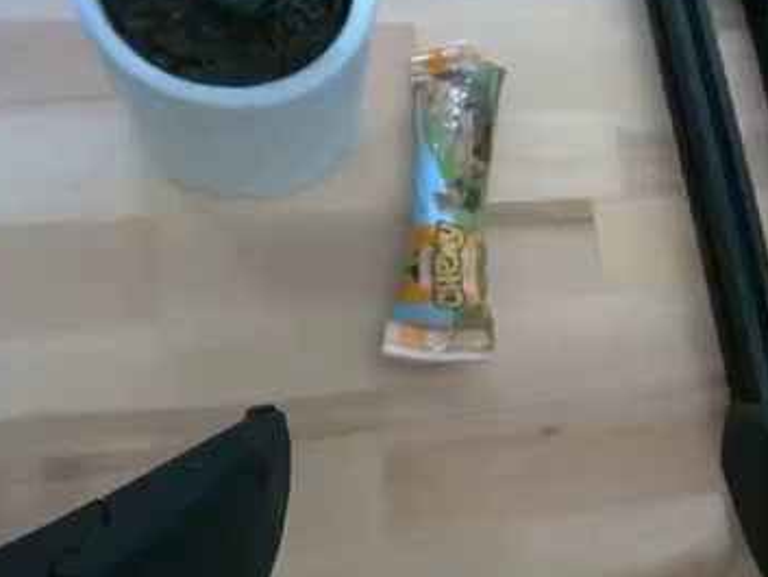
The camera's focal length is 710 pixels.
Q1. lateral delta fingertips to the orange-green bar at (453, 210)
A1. 0.5 inches to the left

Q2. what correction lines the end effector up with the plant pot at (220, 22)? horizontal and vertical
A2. 3.4 inches to the left and 2.6 inches up

